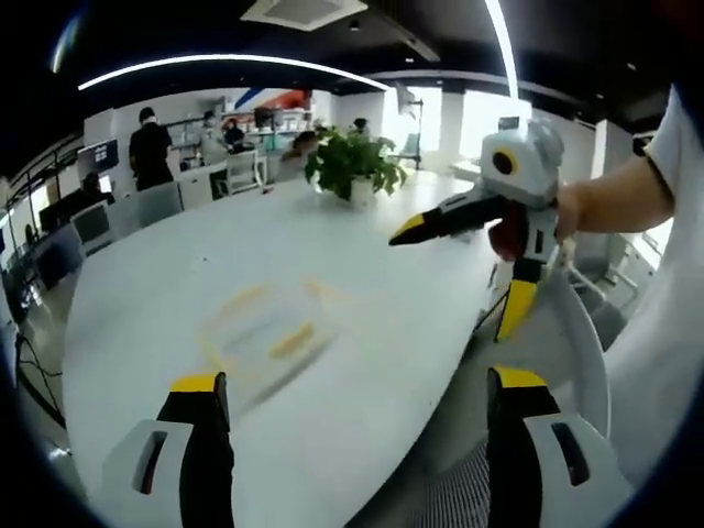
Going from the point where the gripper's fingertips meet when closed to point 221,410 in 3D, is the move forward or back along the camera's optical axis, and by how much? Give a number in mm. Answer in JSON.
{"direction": "back", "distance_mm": 57}

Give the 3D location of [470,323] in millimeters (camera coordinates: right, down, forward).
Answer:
(198, 105, 370)

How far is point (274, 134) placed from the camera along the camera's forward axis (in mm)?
3476

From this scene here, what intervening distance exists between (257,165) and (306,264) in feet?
9.413

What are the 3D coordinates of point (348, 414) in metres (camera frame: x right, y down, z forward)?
(-0.012, 0.176, 0.235)

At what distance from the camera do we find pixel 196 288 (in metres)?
0.408

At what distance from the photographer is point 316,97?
5015 millimetres

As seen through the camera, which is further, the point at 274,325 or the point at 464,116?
the point at 464,116

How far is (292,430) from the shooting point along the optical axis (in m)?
0.209

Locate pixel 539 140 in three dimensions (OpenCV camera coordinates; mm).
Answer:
(154, -106, 132)

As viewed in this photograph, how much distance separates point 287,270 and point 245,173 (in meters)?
2.822

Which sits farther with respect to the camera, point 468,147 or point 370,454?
point 468,147

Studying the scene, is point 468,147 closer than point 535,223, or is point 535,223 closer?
point 535,223

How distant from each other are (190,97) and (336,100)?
4007mm

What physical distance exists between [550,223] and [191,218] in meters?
1.064

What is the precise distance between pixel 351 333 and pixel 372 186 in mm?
600

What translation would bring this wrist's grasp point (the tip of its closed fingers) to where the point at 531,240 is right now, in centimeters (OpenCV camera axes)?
(14.6, -7.0, 2.9)

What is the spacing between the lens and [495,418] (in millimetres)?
66

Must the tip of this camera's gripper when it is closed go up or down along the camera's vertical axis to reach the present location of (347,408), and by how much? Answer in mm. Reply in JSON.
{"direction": "down", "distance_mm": 122}

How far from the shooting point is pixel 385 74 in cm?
427.5

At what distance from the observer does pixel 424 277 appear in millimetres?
489

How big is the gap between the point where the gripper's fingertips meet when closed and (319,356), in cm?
20.6

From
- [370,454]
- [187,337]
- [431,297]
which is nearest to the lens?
[370,454]

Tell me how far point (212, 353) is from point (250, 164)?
301.6cm

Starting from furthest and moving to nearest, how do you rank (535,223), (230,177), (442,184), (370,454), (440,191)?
1. (230,177)
2. (442,184)
3. (440,191)
4. (370,454)
5. (535,223)

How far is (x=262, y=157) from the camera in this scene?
8.927ft

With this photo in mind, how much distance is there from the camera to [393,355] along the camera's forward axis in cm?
31.4
